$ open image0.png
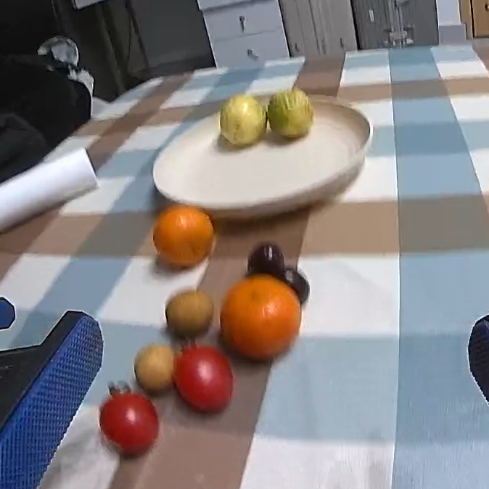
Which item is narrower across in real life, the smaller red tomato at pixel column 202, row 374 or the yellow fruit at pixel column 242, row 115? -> The smaller red tomato
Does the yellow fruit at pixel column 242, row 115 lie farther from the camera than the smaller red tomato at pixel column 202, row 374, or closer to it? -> Farther
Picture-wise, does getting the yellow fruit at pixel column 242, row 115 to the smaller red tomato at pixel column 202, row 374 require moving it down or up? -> Down
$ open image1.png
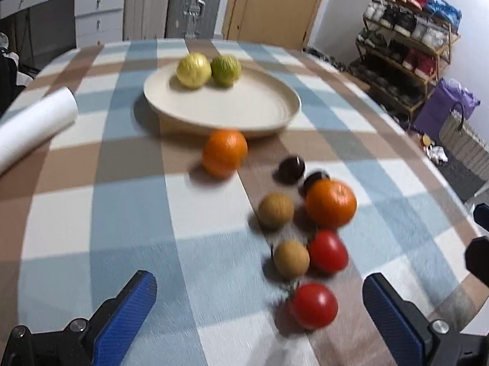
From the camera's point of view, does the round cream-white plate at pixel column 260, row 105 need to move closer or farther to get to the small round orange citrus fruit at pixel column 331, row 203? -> Closer
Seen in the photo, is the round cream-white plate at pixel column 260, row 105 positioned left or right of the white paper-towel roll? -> Right
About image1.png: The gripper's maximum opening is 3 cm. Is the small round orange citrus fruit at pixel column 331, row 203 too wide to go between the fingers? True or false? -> True
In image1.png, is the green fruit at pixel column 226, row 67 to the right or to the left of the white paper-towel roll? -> Right
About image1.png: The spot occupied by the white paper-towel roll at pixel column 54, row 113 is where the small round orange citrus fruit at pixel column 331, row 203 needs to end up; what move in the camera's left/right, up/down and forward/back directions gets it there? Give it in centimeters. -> Left by 27.4 cm; up by 9.7 cm; forward by 0.1 cm
